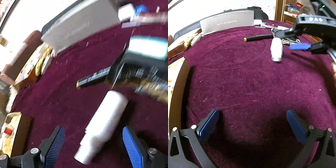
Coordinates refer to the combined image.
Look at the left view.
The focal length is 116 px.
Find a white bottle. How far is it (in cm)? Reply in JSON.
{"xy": [103, 126], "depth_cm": 12.8}
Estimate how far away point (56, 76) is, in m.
0.326
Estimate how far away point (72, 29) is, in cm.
31.6
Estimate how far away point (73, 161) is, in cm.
15.7
